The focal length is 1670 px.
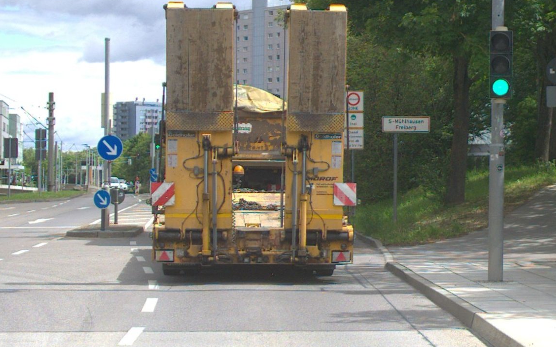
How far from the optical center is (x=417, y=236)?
106 ft

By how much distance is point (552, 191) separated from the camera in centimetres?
3682

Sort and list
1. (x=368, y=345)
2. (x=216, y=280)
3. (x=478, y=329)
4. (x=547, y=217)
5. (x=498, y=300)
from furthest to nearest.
1. (x=547, y=217)
2. (x=216, y=280)
3. (x=498, y=300)
4. (x=478, y=329)
5. (x=368, y=345)

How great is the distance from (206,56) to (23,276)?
4.59m

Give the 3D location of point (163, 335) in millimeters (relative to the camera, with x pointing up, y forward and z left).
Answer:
(-1464, 15162, 1042)

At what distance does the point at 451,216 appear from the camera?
3560cm

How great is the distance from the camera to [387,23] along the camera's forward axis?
34.3 meters

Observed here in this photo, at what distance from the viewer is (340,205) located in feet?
67.1

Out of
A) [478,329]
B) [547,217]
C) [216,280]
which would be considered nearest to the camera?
[478,329]

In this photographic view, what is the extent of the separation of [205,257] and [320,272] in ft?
6.91

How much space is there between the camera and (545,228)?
107 ft

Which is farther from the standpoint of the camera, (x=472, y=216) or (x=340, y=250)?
(x=472, y=216)

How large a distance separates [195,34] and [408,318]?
514 centimetres

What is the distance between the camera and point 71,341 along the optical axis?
1466 cm

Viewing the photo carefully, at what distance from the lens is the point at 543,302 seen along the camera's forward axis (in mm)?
17207

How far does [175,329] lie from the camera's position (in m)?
15.7

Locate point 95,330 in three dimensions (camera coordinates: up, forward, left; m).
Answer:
(-1.46, 15.56, 1.70)

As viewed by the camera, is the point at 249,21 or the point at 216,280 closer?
the point at 249,21

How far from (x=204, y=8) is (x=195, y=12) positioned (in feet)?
0.38

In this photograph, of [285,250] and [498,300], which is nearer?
[498,300]

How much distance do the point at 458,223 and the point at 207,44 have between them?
15157 mm

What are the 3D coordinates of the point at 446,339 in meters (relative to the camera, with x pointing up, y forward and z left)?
(-1.48, 14.87, -1.51)

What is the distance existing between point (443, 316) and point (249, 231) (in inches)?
163
